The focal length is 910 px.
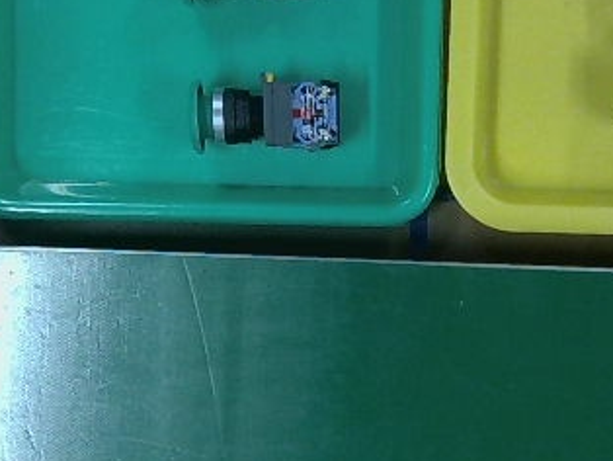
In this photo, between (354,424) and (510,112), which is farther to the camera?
(510,112)

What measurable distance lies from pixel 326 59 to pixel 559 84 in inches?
5.00

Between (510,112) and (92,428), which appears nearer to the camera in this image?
(92,428)

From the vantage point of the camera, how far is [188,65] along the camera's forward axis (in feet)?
1.66

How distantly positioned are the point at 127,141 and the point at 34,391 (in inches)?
5.70

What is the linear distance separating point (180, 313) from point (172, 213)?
2.62 inches

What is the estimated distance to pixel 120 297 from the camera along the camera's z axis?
1.441 feet

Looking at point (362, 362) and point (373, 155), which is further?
point (373, 155)

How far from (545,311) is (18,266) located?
9.87 inches

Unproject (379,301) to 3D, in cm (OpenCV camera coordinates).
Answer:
(3.5, 3.4, 42.8)

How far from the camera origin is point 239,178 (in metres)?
0.51

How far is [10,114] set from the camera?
0.51 m

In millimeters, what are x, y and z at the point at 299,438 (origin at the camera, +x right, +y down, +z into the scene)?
(-3, 100, 433)

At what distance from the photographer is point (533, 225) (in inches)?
18.20

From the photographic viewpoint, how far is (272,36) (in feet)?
1.64

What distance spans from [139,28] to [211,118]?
0.230 feet

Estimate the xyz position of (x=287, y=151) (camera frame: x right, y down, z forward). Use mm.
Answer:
(-10, -43, 502)

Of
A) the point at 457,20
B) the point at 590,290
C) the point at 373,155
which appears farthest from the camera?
the point at 373,155

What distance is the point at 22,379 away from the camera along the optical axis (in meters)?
0.44

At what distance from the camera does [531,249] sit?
19.39 inches

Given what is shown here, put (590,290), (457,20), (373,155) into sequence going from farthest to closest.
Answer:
(373,155), (457,20), (590,290)

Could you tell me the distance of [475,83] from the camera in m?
0.46

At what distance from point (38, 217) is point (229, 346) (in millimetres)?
133
